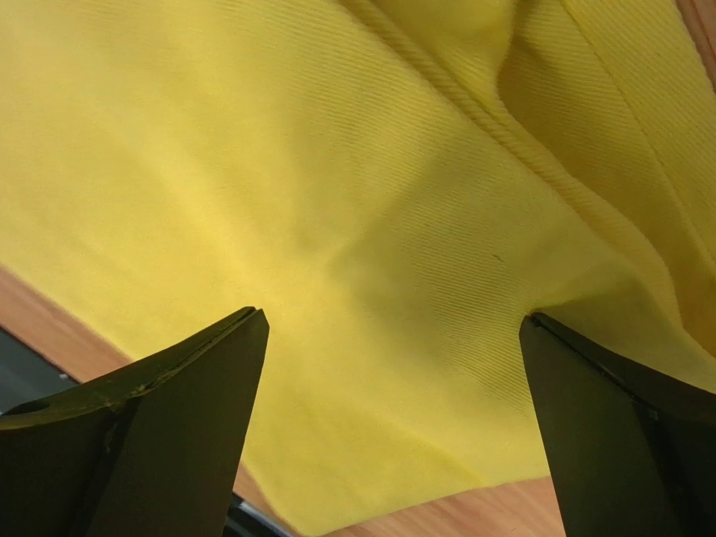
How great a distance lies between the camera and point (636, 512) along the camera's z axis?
76 mm

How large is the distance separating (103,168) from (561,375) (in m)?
0.192

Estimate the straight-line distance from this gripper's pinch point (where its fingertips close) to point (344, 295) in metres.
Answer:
0.032

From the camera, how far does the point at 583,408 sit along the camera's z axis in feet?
0.323

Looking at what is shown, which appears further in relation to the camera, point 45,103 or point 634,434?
point 45,103

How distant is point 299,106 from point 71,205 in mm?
138

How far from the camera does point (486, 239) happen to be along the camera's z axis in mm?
136

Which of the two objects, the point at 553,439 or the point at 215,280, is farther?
the point at 215,280

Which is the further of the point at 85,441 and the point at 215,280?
the point at 215,280

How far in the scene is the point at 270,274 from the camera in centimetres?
19.5

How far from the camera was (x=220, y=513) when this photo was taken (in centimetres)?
11.8

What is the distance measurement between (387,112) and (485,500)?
0.232 metres

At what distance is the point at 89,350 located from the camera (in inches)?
12.98

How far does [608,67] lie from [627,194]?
3.5 cm

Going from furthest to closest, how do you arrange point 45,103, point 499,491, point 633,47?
point 499,491 > point 45,103 > point 633,47

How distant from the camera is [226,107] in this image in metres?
0.160

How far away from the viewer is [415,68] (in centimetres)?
12.1

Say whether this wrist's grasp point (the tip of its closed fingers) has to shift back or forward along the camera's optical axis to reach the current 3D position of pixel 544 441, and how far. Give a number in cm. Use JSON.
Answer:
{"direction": "back", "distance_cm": 2.4}

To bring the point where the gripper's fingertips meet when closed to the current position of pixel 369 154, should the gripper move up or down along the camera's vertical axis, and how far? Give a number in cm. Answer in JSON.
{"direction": "up", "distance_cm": 4.9}

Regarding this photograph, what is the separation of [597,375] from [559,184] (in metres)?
0.054

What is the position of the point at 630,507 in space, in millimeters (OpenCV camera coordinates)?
(47, 41, 78)

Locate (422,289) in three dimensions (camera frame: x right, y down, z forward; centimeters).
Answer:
(2.1, 0.7, 15.3)

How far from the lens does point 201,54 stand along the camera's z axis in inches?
6.04

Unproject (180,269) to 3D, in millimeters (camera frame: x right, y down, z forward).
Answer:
(-78, 0, 220)

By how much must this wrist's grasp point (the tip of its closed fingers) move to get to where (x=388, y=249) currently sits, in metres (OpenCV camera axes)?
(-0.001, -0.023, 0.001)

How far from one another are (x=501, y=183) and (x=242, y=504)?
355 millimetres

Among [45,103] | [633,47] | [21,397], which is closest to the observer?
[633,47]
